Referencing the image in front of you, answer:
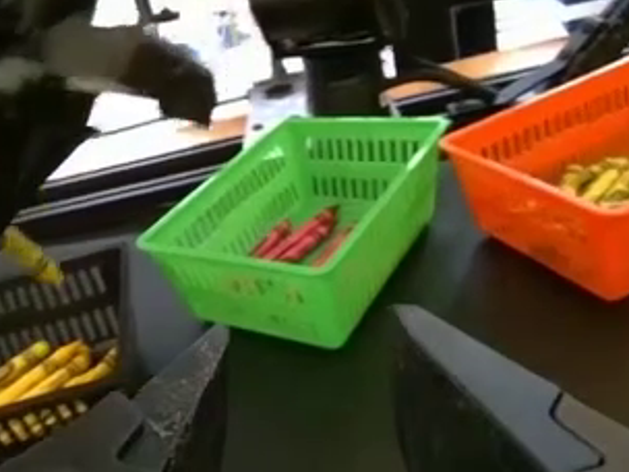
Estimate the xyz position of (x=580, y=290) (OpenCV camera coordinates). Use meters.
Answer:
(0.120, 0.025, 0.324)

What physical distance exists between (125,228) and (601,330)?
31.2cm

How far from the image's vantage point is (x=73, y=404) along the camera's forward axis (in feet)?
0.842

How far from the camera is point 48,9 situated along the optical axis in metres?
0.213

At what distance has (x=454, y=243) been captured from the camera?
37.6cm

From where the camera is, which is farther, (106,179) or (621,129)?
(106,179)

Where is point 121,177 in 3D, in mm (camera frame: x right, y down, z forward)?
(-158, -48, 531)

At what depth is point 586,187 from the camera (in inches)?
15.09

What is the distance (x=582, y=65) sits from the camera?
0.447 metres

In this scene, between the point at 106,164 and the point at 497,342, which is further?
the point at 106,164

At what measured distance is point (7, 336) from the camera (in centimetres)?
34.3

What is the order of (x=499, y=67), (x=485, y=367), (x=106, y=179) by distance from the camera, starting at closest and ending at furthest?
1. (x=485, y=367)
2. (x=106, y=179)
3. (x=499, y=67)

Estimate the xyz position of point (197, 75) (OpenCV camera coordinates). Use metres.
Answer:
(-0.037, -0.051, 0.208)

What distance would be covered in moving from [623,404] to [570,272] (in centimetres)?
7.3

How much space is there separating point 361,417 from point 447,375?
0.675 ft

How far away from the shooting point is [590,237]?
29.0cm

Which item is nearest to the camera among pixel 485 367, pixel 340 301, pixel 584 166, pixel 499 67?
pixel 485 367

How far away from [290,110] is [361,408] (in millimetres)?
311

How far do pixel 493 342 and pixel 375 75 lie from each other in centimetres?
21.7

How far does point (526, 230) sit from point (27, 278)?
25.1 centimetres

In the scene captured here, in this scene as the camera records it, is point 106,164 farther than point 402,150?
Yes

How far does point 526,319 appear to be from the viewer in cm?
31.4

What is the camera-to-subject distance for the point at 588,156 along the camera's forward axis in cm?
39.9
